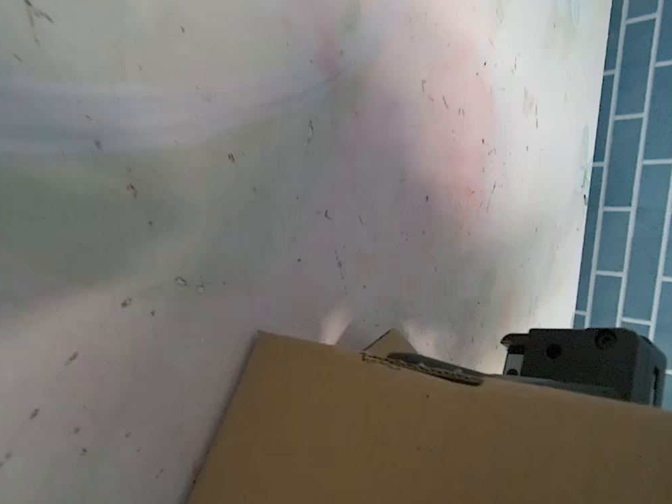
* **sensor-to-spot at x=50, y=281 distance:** 4.9 inches
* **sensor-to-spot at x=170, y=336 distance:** 6.1 inches
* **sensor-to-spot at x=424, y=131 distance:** 11.5 inches
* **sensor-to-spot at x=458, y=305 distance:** 14.1 inches
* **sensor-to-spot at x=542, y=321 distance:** 22.2 inches
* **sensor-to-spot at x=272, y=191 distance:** 7.5 inches
